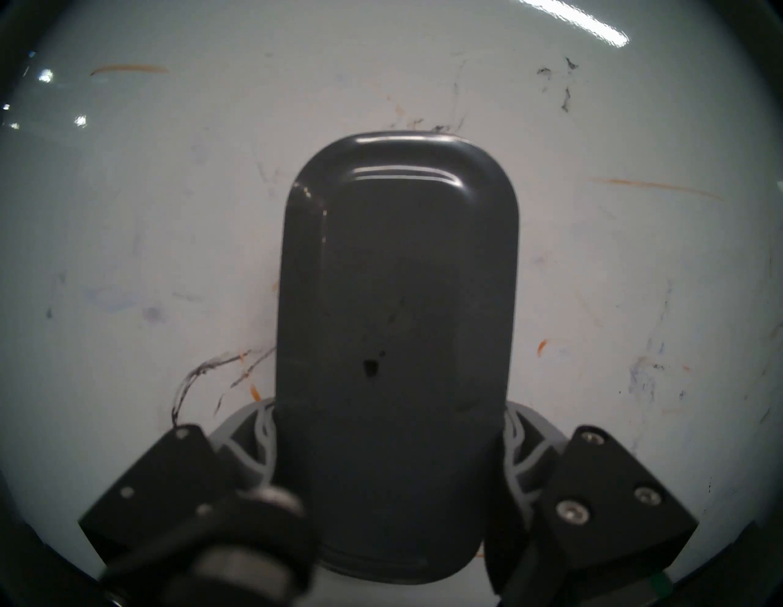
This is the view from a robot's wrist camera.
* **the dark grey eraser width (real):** 7.0 centimetres
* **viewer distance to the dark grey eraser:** 8.4 centimetres
